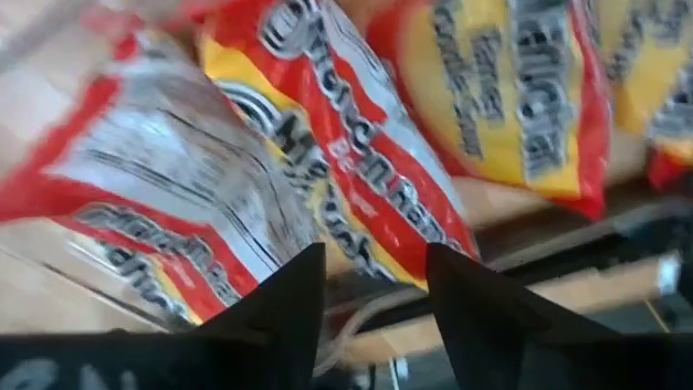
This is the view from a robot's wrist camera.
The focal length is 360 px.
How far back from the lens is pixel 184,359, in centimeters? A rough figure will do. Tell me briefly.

Pixel 184,359 is at a depth of 3 centimeters.

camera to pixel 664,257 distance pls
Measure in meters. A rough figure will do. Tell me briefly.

In this image, the depth of pixel 664,257 is roughly 0.29 meters.

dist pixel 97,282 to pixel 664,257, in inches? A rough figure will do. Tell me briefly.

Pixel 97,282 and pixel 664,257 sit about 18 inches from each other.

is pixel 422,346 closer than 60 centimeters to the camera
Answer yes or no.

Yes.

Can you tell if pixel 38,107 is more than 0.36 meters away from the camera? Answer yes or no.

No.

